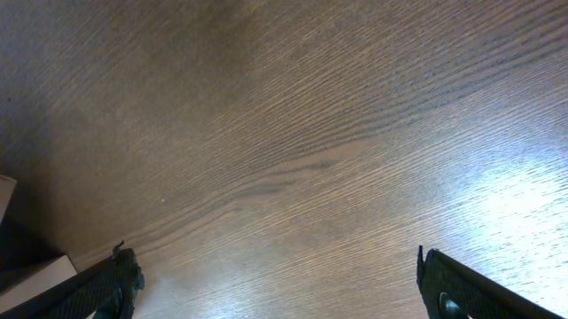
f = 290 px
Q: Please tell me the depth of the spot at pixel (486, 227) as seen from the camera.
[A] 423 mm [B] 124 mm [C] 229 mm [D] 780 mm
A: C
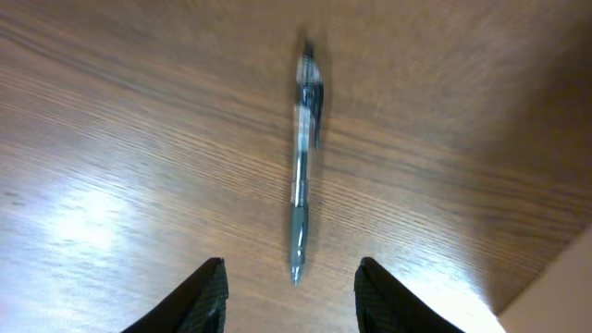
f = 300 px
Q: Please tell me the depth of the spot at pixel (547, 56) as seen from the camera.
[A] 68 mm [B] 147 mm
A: B
